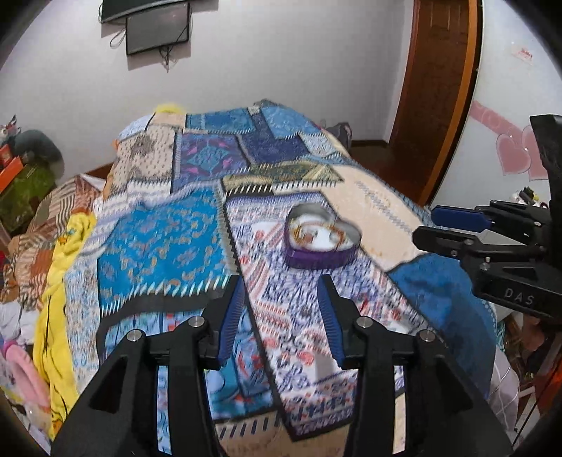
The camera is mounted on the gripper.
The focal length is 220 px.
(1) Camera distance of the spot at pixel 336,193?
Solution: 15.2 inches
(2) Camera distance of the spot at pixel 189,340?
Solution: 2.5 inches
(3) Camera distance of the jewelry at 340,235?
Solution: 10.5 inches
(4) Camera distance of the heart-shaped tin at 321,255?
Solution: 9.2 inches
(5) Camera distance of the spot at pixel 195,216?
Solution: 12.9 inches
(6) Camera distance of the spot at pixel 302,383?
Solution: 6.1 inches
